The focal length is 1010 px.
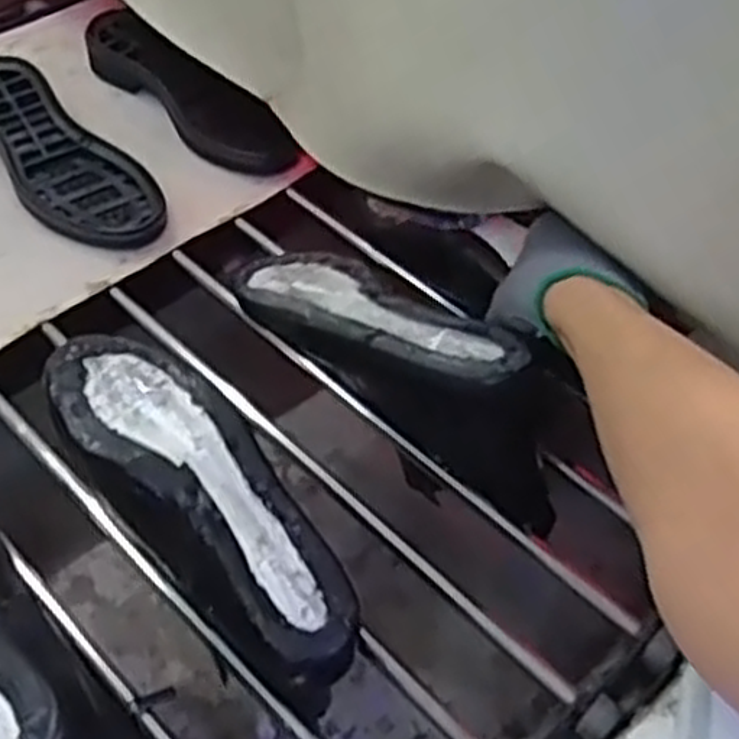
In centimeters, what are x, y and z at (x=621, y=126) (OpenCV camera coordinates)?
(14.5, -14.2, 59.1)

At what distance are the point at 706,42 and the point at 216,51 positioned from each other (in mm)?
402

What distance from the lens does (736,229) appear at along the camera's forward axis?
0.564 meters

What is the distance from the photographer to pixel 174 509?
21.46 inches

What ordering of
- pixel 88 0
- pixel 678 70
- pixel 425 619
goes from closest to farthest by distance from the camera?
pixel 678 70 → pixel 425 619 → pixel 88 0

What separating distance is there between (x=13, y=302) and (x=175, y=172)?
0.601 ft

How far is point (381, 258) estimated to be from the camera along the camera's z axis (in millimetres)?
771

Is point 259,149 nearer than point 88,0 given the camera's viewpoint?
Yes

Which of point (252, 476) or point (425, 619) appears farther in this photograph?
point (425, 619)

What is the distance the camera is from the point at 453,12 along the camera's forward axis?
63.3 centimetres

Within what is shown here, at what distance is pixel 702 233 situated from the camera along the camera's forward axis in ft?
1.909

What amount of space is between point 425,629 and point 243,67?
445 millimetres

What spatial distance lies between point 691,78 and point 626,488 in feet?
0.820

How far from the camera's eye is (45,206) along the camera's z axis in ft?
2.544

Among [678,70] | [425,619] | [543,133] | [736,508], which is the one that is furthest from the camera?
[425,619]

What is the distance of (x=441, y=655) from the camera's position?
2.446 feet

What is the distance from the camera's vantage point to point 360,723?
0.706 metres

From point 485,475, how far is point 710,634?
0.317 metres

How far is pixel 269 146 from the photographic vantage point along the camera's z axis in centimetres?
81.6

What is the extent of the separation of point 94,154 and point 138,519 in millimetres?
367

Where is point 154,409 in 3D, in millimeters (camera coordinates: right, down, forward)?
(-123, 23, 571)

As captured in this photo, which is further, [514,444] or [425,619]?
[425,619]

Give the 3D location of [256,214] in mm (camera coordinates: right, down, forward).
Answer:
(-92, -126, 815)
